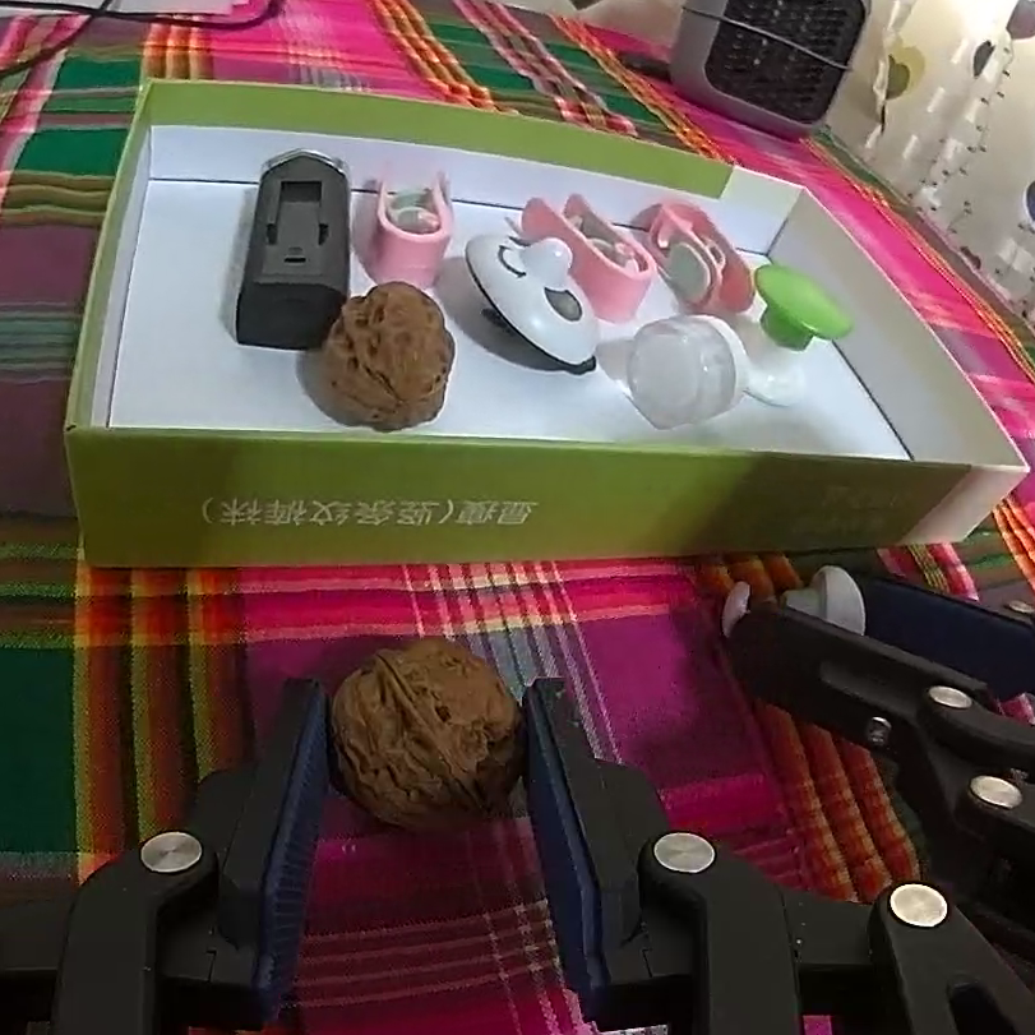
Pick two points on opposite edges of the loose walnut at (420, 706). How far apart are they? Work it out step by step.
Actual size ≈ 2.8 cm
Edge pixels: (407, 643), (446, 824)
Size in the image = √((446 - 407)² + (824 - 643)²) = 185 px
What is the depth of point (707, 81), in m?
0.404
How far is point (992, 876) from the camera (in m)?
0.073
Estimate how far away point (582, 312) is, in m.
0.195
